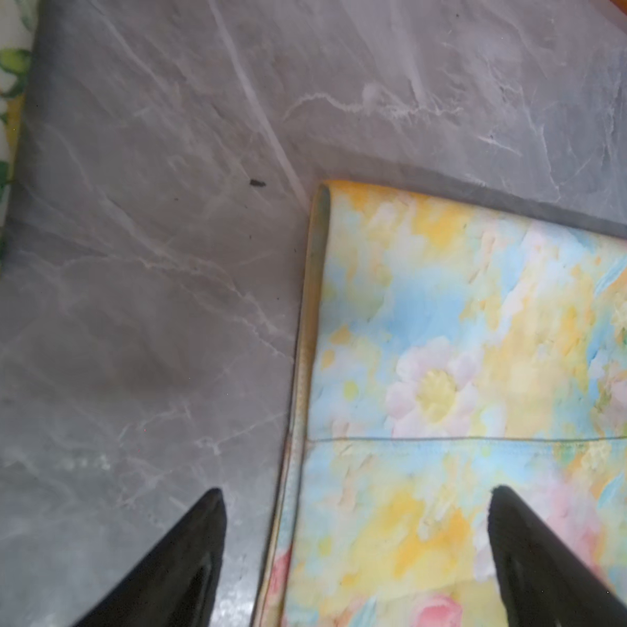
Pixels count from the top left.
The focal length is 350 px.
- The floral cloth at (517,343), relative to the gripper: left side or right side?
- right
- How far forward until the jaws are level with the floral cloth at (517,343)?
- 8.8 centimeters
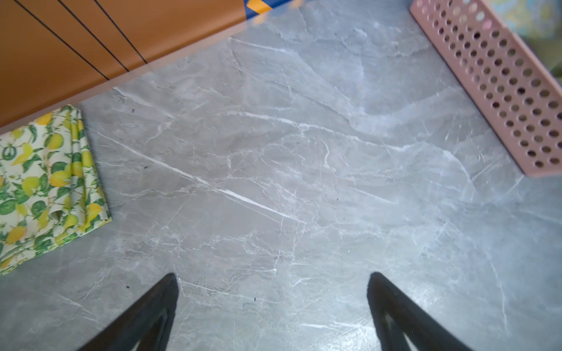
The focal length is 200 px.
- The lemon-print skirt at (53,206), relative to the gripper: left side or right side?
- left
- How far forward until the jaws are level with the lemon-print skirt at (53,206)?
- 13.8 centimeters
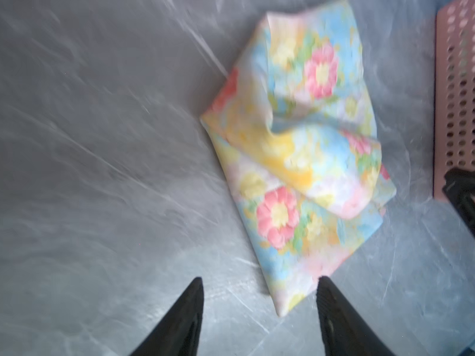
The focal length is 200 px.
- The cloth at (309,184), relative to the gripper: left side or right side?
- right
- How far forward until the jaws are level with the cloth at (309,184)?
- 8.0 centimeters
